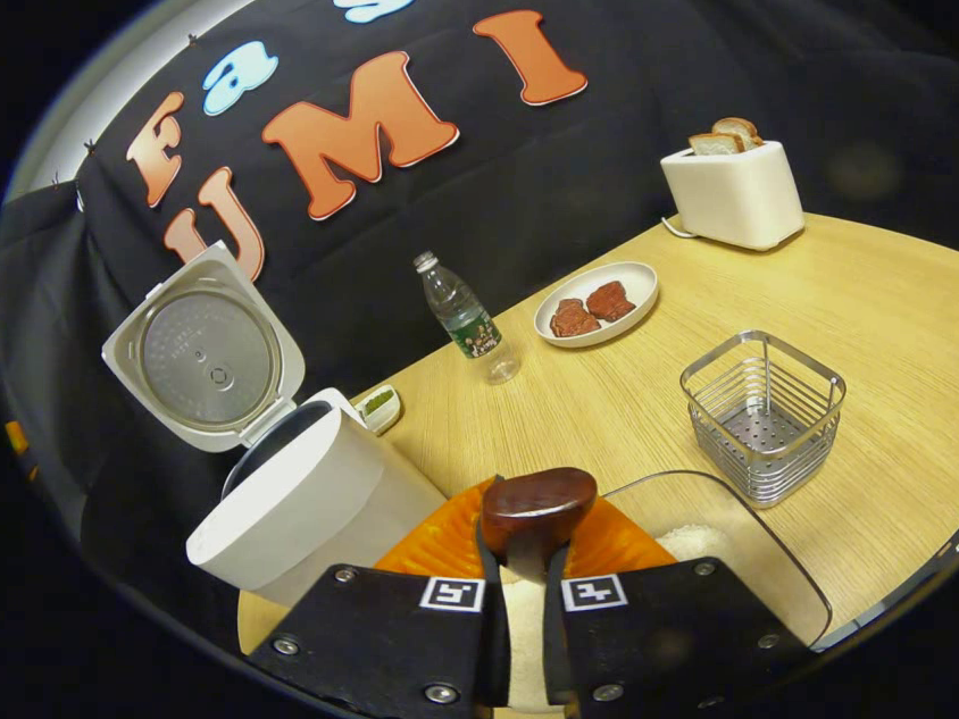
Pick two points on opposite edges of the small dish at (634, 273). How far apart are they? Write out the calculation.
True size ~ 20.2 cm
Edges: (536, 331), (657, 280)
Size in the image = sqrt((657 - 536)**2 + (331 - 280)**2) = 131 px
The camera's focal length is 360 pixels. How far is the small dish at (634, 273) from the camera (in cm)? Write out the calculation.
Depth = focal length * true size / size in the image = 360 * 20.2 / 131 = 55.5 cm
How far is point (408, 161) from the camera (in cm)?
63.4
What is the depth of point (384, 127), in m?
0.591
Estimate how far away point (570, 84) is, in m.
0.612
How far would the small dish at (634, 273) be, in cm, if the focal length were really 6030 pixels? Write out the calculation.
Depth = focal length * true size / size in the image = 6030 * 20.2 / 131 = 929.8 cm
